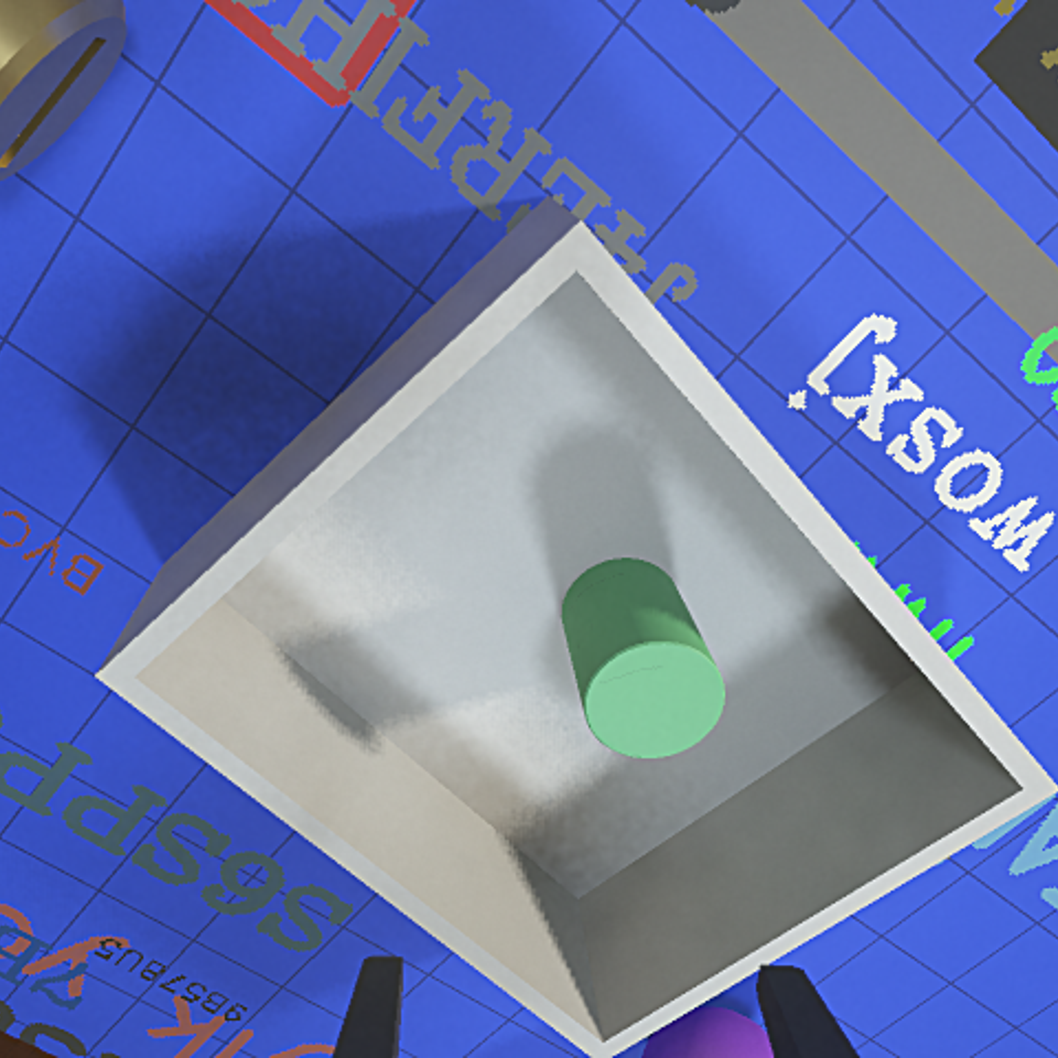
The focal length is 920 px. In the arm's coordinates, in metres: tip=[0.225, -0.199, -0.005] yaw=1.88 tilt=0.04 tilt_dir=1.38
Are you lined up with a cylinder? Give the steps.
Cylinder: pixel (640, 660)
Going straight down, the gripper lands at: (517, 592)
Offset right in the picture ≈ 0.018 m
Offset up in the picture ≈ 0.005 m (as if seen from straight overhead; perspective puts the point's pixel below the landing spot)
Picture right, in the arm's axes = (cos(yaw), sin(yaw)) = (cos(1.88), sin(1.88)) = (-0.304, 0.953)
Picture up, in the arm's axes = (-sin(yaw), cos(yaw)) = (-0.953, -0.304)
Move = offset right · picture right + offset up · picture up = 0.018 · (-0.304, 0.953) + 0.005 · (-0.953, -0.304) = (-0.010, 0.016) m
Goal = tip + move = (0.225, -0.199) + (-0.010, 0.016) = (0.215, -0.183) m
Length of the move = √((-0.010)² + 0.016²) = 0.019 m
Lined up (within 0.02 m)? 0.019 < 0.02, so yes
